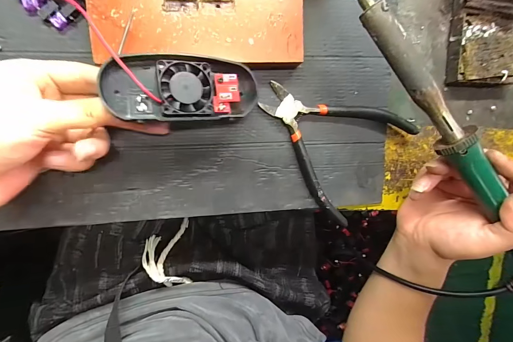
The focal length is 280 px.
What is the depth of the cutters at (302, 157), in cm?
27.0
